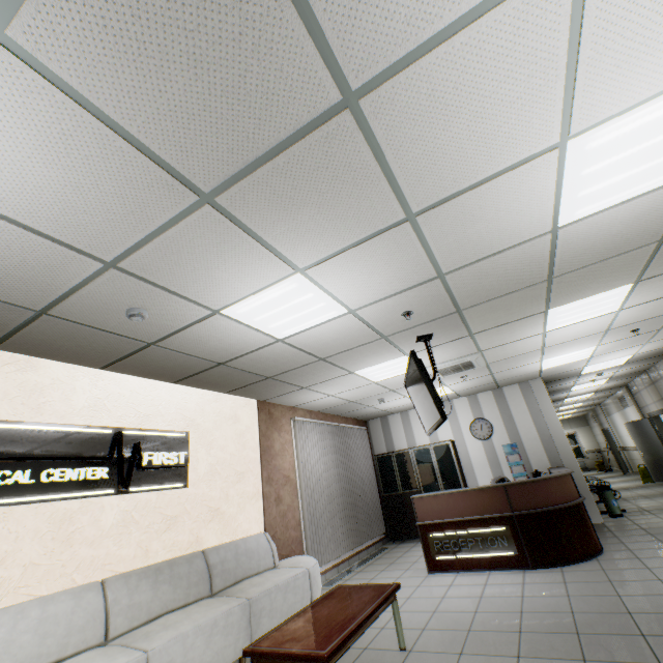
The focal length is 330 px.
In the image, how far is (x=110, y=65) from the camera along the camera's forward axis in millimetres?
1374

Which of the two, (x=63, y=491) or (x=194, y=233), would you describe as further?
(x=63, y=491)

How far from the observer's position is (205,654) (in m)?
3.14

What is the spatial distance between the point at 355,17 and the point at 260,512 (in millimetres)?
6122

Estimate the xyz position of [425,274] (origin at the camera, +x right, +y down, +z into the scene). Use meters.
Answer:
(0.91, -0.56, 3.20)

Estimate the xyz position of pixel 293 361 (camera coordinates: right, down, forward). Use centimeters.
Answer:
(-54, 43, 478)

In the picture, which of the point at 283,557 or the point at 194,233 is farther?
the point at 283,557

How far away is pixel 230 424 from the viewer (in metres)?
5.59

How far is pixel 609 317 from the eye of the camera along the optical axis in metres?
5.16

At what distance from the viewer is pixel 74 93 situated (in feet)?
4.77

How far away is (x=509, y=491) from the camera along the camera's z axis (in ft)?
17.8

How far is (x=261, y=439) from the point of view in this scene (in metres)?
6.09

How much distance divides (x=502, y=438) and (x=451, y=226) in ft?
25.6

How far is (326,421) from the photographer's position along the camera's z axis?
8422 millimetres

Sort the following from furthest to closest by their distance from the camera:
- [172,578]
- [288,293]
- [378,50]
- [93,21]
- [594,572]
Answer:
[594,572], [172,578], [288,293], [378,50], [93,21]

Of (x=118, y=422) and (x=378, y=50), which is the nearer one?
(x=378, y=50)

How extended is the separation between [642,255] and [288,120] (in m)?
3.99

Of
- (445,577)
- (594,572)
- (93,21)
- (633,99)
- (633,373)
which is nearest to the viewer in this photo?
(93,21)

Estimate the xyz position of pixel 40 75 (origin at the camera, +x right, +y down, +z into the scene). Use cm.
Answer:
(-120, -106, 137)

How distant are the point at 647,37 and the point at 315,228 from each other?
6.39ft

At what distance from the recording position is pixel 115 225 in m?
2.12

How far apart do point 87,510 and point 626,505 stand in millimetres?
11740

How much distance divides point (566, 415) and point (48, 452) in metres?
24.6
